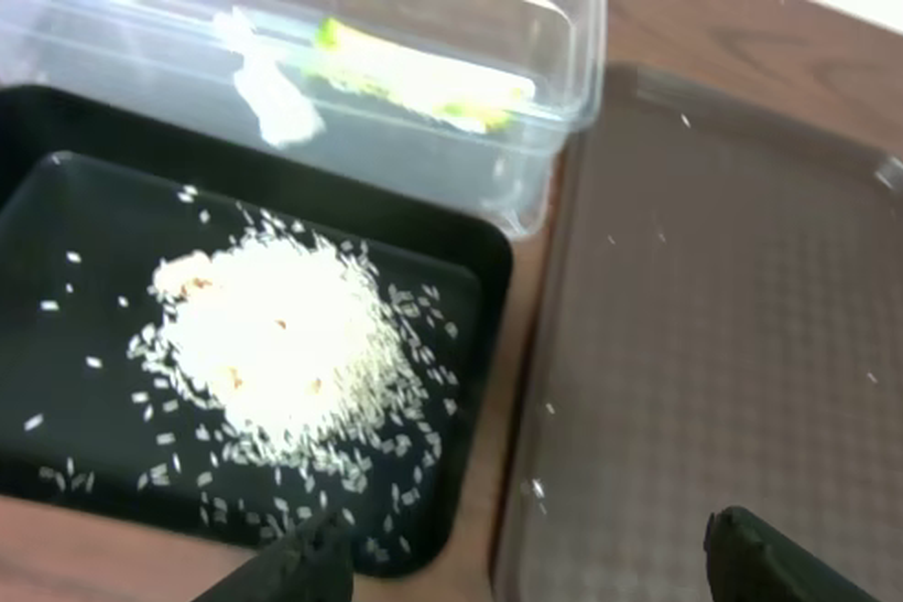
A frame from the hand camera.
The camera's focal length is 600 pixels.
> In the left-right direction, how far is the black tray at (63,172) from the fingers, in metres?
left 0.251
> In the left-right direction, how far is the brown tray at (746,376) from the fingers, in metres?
right 0.140
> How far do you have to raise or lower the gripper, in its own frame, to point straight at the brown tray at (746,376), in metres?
down 0.118
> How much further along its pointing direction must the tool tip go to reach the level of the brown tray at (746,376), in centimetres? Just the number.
25.4
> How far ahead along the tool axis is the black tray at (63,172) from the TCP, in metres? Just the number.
0.254
